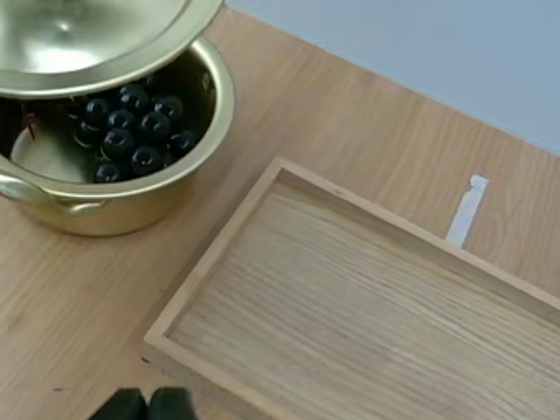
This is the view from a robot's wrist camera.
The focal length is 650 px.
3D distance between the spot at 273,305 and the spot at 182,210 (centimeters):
9.1
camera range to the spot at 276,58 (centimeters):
52.4
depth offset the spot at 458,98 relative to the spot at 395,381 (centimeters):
15.1
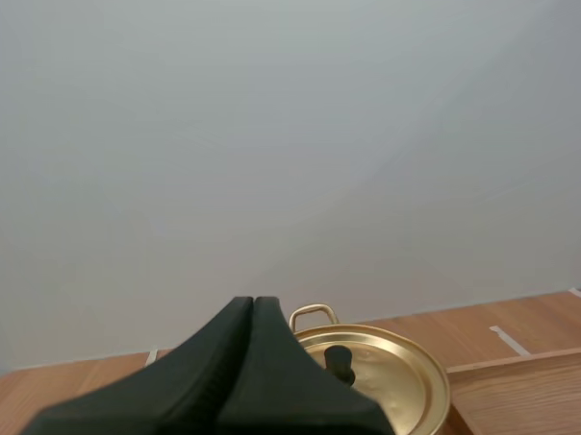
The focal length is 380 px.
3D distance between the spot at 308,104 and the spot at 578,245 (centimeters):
44.0
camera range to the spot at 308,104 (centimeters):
43.8
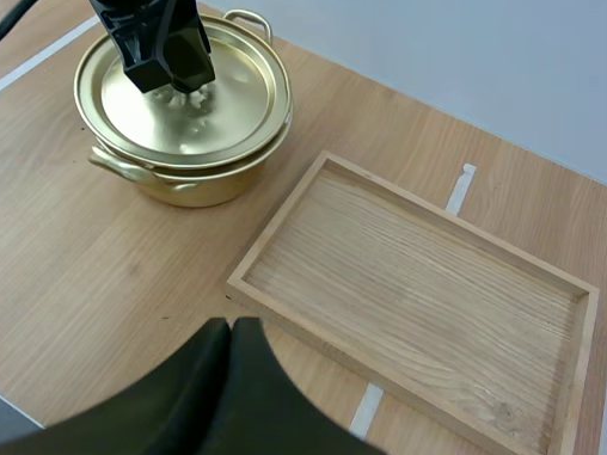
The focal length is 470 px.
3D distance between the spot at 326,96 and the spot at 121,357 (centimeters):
32.8
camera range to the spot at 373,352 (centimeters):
34.9
